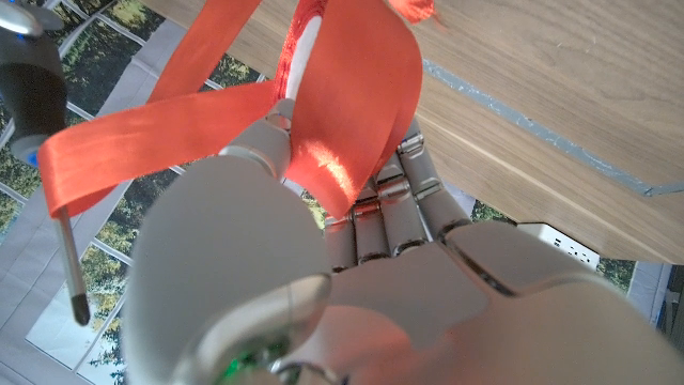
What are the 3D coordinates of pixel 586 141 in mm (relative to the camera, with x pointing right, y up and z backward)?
(312, 66, -298)

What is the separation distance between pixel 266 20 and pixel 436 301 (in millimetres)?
477

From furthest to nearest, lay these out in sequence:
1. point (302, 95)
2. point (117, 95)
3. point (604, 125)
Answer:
point (117, 95), point (604, 125), point (302, 95)

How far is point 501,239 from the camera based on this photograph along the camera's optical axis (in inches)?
2.76

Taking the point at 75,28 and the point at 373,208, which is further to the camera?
the point at 75,28

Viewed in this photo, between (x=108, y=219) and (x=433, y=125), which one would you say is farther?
(x=108, y=219)

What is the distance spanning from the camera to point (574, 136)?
0.30 meters

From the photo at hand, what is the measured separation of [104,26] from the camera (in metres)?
0.56

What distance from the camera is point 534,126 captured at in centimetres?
31.7

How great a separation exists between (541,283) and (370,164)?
63 millimetres

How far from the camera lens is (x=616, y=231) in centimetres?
42.1

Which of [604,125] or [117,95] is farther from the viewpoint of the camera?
[117,95]

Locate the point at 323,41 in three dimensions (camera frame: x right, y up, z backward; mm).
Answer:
(-5, 53, -88)

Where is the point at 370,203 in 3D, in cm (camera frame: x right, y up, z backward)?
(1.7, -0.2, -12.4)

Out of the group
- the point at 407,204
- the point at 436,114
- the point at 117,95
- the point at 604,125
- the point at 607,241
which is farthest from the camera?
the point at 117,95

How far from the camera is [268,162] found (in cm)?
8.3

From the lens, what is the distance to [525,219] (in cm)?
54.5

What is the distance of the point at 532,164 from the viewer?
380 mm

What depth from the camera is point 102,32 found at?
1.819ft

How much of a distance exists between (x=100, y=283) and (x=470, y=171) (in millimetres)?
783

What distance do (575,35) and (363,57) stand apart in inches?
9.89

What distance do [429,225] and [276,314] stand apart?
0.08 metres

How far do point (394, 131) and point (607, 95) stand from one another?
296mm
